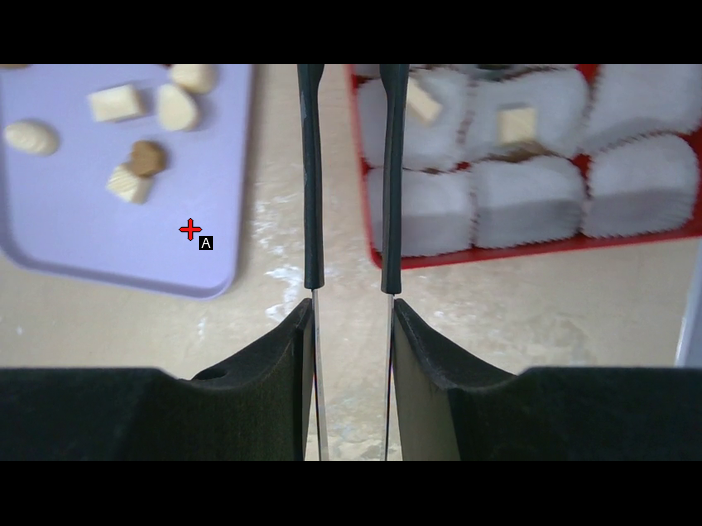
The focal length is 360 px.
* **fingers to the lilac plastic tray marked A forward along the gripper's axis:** 5.5 inches
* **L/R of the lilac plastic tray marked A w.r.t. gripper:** left
